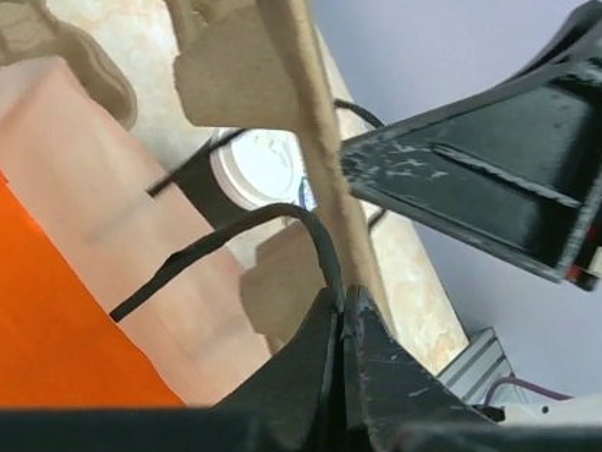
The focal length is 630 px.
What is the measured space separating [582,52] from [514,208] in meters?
0.05

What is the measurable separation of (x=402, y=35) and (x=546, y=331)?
0.47 m

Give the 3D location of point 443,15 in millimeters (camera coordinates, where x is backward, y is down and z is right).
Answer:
(-846, -291, 198)

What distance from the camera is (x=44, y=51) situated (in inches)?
19.28

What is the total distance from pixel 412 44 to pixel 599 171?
0.75 m

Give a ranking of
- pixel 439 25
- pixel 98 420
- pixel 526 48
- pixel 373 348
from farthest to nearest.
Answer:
pixel 439 25 → pixel 526 48 → pixel 373 348 → pixel 98 420

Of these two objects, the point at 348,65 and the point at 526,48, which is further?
the point at 348,65

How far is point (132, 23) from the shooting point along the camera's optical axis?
0.65m

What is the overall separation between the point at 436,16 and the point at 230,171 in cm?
49.4

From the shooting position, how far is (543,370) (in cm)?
87.9

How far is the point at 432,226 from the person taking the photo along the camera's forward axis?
19.8 cm

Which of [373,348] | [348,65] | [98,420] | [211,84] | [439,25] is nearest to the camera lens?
[98,420]

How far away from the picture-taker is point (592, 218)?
7.40 inches

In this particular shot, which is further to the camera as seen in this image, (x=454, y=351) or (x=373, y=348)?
(x=454, y=351)

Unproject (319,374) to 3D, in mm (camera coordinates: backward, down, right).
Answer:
(-91, 22, 3)

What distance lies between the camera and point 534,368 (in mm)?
887

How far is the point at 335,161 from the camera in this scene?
0.18m

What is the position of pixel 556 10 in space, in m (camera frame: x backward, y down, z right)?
(-0.753, -0.269, 0.320)

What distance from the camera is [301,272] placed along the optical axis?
0.20m

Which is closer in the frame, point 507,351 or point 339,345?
point 339,345

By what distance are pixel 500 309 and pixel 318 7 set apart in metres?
0.54

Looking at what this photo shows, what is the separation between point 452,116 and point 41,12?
0.41m

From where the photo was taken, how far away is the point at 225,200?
1.708 ft
